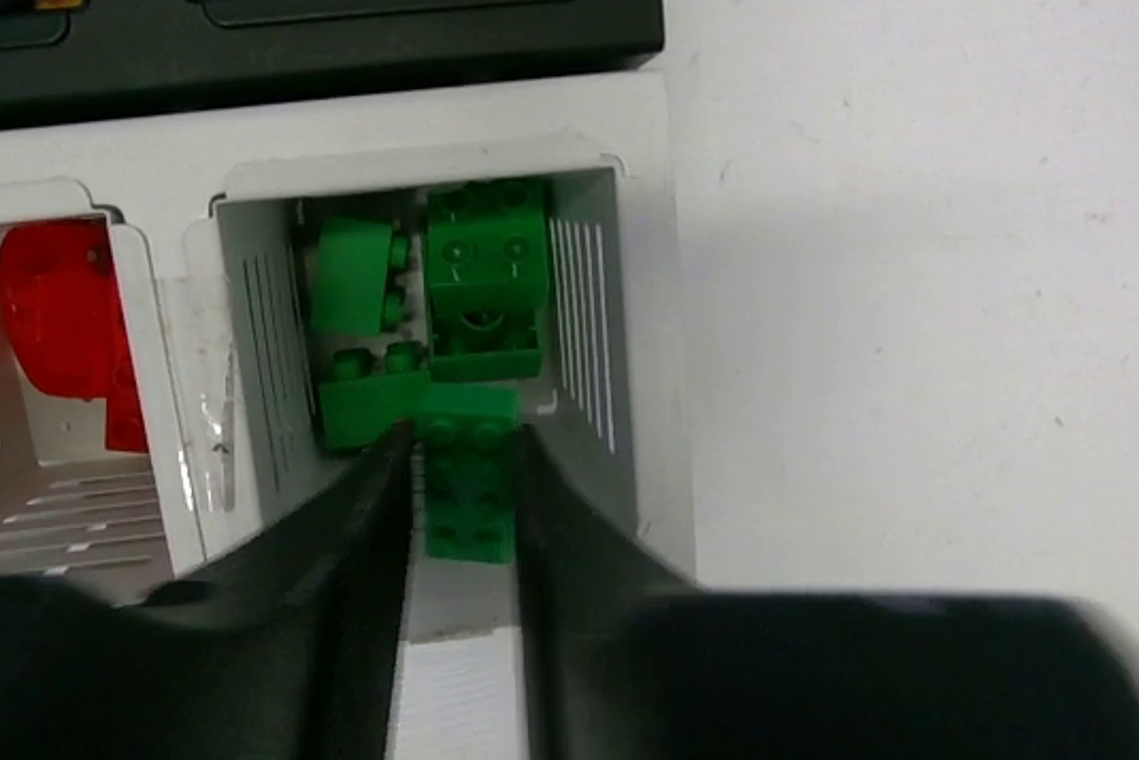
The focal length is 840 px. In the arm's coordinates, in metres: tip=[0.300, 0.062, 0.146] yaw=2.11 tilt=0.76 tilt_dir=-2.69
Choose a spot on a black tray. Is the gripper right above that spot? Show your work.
Black tray: pixel (352, 45)
Where the gripper would land: (461, 431)
Error right in the image ≈ -0.019 m
Error up in the image ≈ 0.069 m
Image right, in the arm's axes = (cos(yaw), sin(yaw)) = (cos(2.11), sin(2.11)) = (-0.513, 0.858)
Image up, in the arm's axes = (-sin(yaw), cos(yaw)) = (-0.858, -0.513)
Move = error right × image right + error up × image up = -0.019 × (-0.513, 0.858) + 0.069 × (-0.858, -0.513) = (-0.049, -0.052) m
Goal = tip + move = (0.300, 0.062) + (-0.049, -0.052) = (0.251, 0.010) m
Length of the move = √((-0.049)² + (-0.052)²) = 0.071 m
Lined up (within 0.02 m)? 0.071 ≥ 0.02, so no
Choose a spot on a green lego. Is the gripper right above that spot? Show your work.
Green lego: pixel (471, 511)
Where the gripper would land: (461, 431)
Error right in the image ≈ 0.002 m
Error up in the image ≈ -0.015 m
Image right, in the arm's axes = (cos(yaw), sin(yaw)) = (cos(2.11), sin(2.11)) = (-0.513, 0.858)
Image up, in the arm's axes = (-sin(yaw), cos(yaw)) = (-0.858, -0.513)
Move = error right × image right + error up × image up = 0.002 × (-0.513, 0.858) + (-0.015) × (-0.858, -0.513) = (0.012, 0.009) m
Goal = tip + move = (0.300, 0.062) + (0.012, 0.009) = (0.312, 0.071) m
Length of the move = √(0.012² + 0.009²) = 0.015 m
Lined up (within 0.02 m)? 0.015 < 0.02, so yes
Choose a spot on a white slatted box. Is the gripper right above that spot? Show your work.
White slatted box: pixel (32, 173)
Where the gripper would land: (461, 431)
Error right in the image ≈ -0.076 m
Error up in the image ≈ 0.047 m
Image right, in the arm's axes = (cos(yaw), sin(yaw)) = (cos(2.11), sin(2.11)) = (-0.513, 0.858)
Image up, in the arm's axes = (-sin(yaw), cos(yaw)) = (-0.858, -0.513)
Move = error right × image right + error up × image up = -0.076 × (-0.513, 0.858) + 0.047 × (-0.858, -0.513) = (-0.001, -0.089) m
Goal = tip + move = (0.300, 0.062) + (-0.001, -0.089) = (0.299, -0.027) m
Length of the move = √((-0.001)² + (-0.089)²) = 0.089 m
Lined up (within 0.02 m)? 0.089 ≥ 0.02, so no
